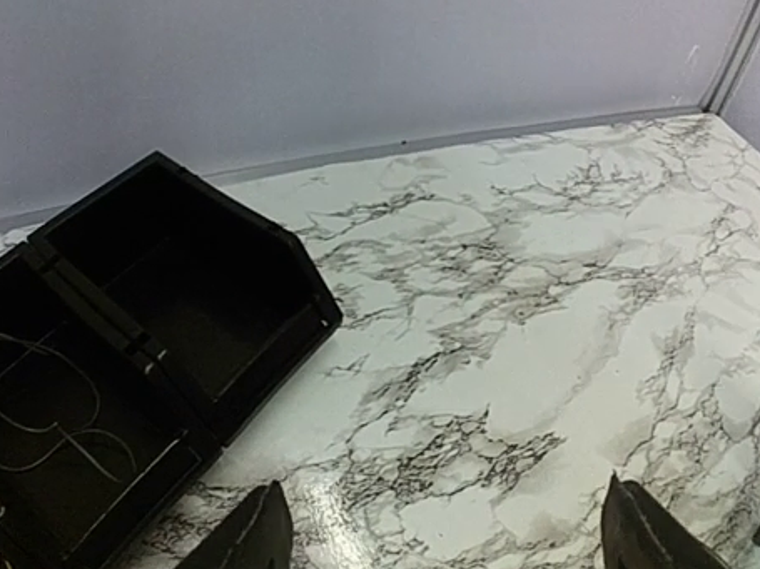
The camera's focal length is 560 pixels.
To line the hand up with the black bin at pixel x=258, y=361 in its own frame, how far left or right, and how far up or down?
It's 10.9 cm to the left and 11.8 cm down in the gripper's frame.
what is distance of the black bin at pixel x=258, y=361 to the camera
About 31.4 cm from the camera.
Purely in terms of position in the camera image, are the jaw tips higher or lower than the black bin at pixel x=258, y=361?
In the camera image, the jaw tips appear lower than the black bin at pixel x=258, y=361.
